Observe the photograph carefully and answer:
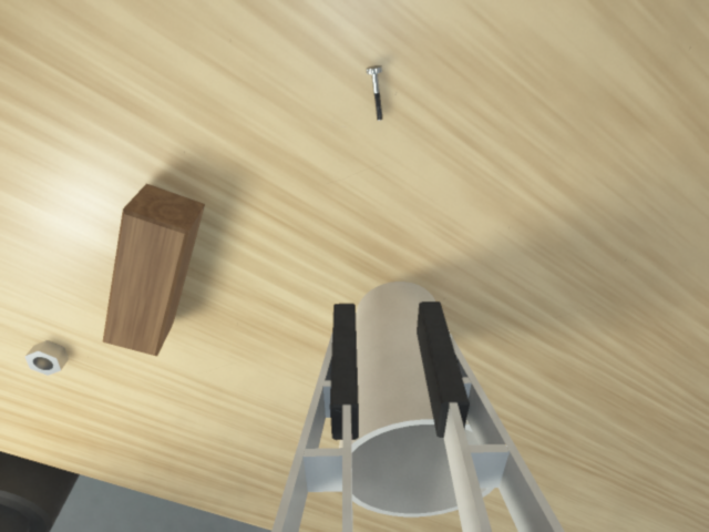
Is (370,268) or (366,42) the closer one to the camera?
(366,42)

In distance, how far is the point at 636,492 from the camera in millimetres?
400

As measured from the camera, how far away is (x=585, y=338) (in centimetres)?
29.3

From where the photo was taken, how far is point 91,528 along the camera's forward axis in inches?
80.07

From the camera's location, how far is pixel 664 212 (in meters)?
0.24

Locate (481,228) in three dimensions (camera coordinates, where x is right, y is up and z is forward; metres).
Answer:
(0.070, 0.021, 0.245)

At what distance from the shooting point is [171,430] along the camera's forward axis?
0.34 metres

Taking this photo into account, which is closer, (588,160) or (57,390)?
(588,160)

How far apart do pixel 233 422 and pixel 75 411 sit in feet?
0.37

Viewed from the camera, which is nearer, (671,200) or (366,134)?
(366,134)

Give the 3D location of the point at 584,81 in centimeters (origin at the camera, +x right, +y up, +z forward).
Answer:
(10.5, 8.5, 20.3)

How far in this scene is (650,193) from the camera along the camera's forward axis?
0.23 metres

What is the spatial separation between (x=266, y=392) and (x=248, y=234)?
13.0 centimetres

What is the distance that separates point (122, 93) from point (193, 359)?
17.1 centimetres

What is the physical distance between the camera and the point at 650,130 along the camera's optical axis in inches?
8.50

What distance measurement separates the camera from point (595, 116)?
8.34 inches

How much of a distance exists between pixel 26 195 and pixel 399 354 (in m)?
0.21
